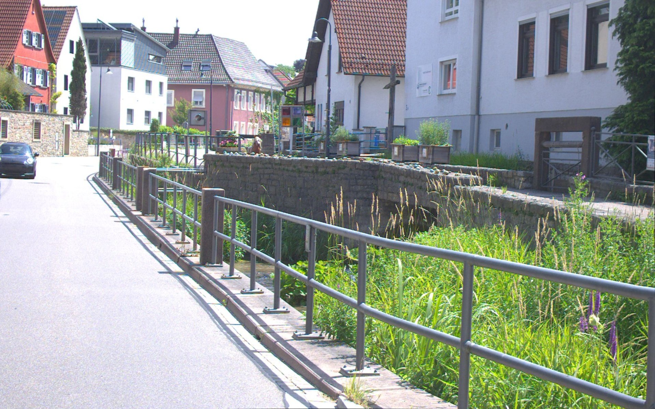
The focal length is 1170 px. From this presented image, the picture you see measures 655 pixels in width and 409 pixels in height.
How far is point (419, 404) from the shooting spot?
24.7ft

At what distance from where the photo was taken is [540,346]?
7566 mm

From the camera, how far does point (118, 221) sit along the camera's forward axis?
88.7 ft

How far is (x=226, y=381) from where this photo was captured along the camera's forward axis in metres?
8.47

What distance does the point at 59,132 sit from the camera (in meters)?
78.0

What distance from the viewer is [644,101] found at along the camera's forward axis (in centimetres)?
2609

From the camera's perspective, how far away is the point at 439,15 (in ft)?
148

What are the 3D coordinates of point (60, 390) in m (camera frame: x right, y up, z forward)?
(-1.82, -1.30, 8.02)

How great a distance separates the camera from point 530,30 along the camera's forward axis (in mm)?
36769

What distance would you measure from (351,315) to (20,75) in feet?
219

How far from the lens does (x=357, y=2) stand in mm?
56732

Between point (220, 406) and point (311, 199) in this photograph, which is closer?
point (220, 406)

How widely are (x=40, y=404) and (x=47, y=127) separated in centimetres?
7116

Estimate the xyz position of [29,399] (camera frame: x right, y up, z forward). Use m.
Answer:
(-1.96, -1.31, 7.73)

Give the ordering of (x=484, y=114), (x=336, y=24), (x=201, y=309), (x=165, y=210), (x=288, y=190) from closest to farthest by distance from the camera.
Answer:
1. (x=201, y=309)
2. (x=288, y=190)
3. (x=165, y=210)
4. (x=484, y=114)
5. (x=336, y=24)

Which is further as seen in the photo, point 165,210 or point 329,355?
point 165,210

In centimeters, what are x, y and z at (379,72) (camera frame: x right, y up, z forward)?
(247, 583, 5371)

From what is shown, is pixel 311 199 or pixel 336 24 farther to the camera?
pixel 336 24

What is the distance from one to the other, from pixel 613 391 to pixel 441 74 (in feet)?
126

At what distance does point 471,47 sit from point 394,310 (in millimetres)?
33080

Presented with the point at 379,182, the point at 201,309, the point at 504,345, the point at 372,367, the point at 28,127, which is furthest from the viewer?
the point at 28,127

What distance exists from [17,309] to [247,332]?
2.70 metres

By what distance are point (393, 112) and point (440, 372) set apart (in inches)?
1849
